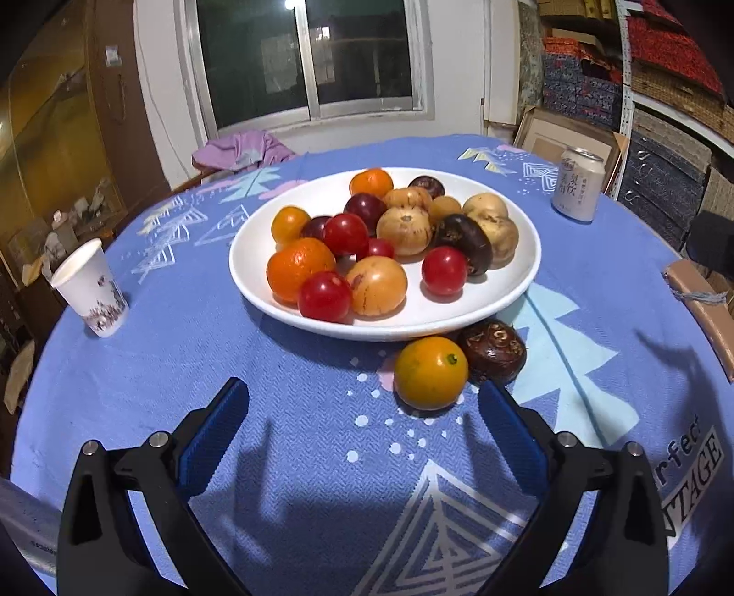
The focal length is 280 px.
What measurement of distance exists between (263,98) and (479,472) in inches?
61.65

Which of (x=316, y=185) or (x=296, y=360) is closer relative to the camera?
(x=296, y=360)

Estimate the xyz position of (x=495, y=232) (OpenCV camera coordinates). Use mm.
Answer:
(96, -51, 185)

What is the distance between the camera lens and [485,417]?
0.101 metres

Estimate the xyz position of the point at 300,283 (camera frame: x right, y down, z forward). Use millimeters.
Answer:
(-39, -12, 170)

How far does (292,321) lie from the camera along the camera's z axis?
0.470 ft

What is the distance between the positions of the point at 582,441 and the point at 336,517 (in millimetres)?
137

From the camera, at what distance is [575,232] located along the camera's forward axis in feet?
0.844

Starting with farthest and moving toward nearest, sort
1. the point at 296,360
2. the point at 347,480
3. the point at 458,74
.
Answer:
the point at 458,74 > the point at 296,360 > the point at 347,480

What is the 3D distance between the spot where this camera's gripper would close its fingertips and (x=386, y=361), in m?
0.038

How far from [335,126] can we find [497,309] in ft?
4.382

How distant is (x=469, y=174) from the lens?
379mm

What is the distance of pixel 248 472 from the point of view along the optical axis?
0.390 ft

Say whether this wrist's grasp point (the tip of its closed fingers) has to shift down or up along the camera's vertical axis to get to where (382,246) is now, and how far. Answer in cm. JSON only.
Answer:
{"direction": "up", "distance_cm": 7.5}

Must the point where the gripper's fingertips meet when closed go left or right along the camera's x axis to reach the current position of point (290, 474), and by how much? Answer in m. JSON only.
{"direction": "left", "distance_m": 0.036}

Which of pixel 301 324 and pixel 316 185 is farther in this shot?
pixel 316 185

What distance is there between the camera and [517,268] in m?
0.184

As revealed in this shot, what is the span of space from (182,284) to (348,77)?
1.380 metres

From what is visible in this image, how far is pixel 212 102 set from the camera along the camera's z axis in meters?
1.009

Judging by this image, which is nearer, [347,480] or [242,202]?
[347,480]

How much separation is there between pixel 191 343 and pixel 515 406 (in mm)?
213

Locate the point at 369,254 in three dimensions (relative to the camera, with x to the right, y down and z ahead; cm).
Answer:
(0.5, -3.3, 19.5)

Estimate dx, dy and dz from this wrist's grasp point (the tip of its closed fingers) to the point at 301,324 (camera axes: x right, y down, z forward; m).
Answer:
(-0.031, -0.023, 0.012)

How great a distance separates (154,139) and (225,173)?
51.5cm

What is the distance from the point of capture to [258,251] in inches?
9.13

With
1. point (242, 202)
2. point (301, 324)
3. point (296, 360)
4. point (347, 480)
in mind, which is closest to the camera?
point (347, 480)

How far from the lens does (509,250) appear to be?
0.188m
